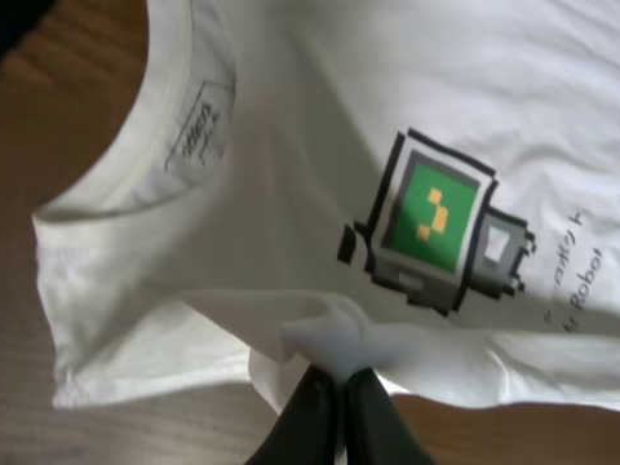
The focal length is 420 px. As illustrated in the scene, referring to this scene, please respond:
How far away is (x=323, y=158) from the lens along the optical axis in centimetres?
25.8

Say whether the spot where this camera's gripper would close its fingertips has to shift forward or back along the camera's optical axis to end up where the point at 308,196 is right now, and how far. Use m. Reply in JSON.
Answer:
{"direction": "forward", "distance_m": 0.160}

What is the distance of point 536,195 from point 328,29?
0.617ft

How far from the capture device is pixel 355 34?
26.0 centimetres

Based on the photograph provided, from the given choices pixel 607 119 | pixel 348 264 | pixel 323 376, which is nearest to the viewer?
pixel 323 376

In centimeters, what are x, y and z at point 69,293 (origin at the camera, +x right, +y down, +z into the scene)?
(-12.1, 3.1, 21.9)

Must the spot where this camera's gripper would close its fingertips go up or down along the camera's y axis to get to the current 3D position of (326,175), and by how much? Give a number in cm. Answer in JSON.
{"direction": "up", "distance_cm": 6.9}

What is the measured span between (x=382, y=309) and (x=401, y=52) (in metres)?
0.167

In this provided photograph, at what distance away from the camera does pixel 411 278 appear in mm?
275

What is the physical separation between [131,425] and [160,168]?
142 millimetres

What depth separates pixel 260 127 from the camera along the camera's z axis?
247mm

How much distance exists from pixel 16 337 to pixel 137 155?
111 millimetres

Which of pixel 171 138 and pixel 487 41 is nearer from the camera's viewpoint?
pixel 171 138

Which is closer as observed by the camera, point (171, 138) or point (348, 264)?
point (171, 138)

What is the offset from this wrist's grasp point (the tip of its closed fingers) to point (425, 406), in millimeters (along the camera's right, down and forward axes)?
(73, 85, 186)

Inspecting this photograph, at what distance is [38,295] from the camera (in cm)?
22.4

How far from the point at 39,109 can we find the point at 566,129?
340 millimetres

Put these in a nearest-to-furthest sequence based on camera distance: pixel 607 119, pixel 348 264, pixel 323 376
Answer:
pixel 323 376 → pixel 348 264 → pixel 607 119

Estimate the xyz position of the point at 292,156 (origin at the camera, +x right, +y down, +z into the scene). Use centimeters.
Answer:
(-1.0, -4.5, 25.3)

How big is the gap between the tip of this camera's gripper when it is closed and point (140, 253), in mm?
164

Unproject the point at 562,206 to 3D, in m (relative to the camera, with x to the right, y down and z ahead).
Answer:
(0.191, -0.020, 0.303)

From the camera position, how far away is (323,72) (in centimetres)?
25.6

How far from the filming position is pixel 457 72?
278 millimetres

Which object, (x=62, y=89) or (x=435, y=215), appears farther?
(x=435, y=215)

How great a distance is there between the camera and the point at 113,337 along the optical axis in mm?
221

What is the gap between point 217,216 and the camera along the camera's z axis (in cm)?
23.9

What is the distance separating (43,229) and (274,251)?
116mm
